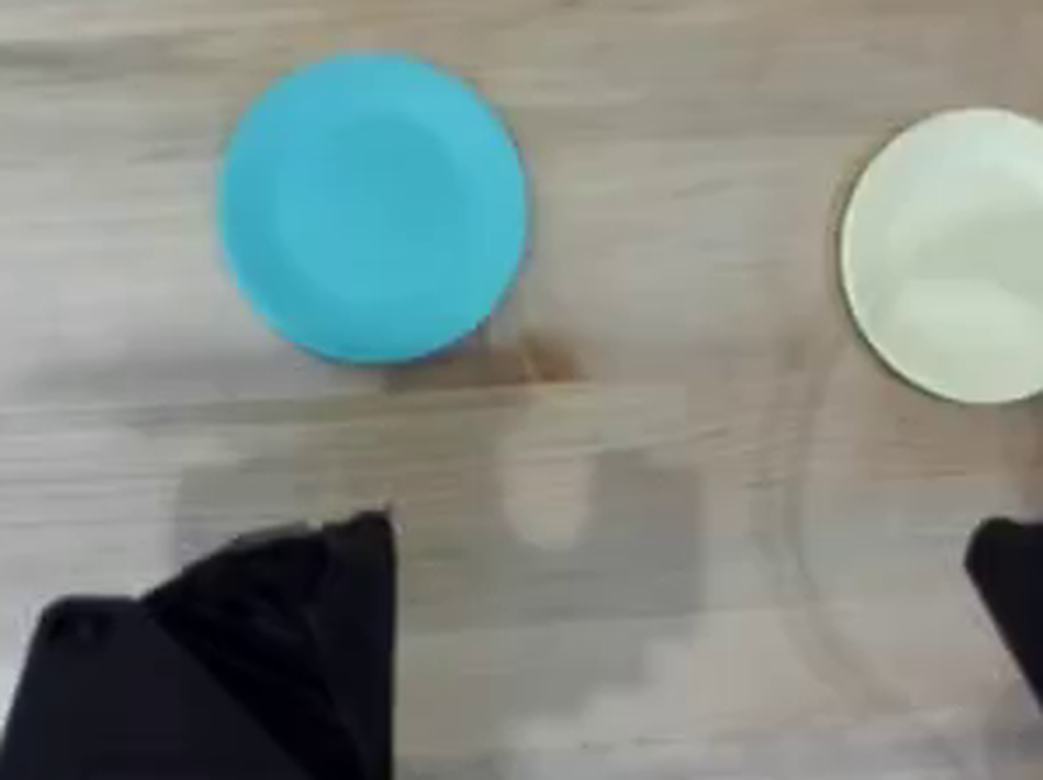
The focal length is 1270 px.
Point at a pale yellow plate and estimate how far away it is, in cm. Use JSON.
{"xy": [981, 253], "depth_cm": 50.0}
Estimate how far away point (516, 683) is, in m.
0.481
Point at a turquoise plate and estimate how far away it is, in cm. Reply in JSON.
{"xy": [376, 208], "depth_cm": 47.4}
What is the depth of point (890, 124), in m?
0.500
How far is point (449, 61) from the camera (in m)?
0.483
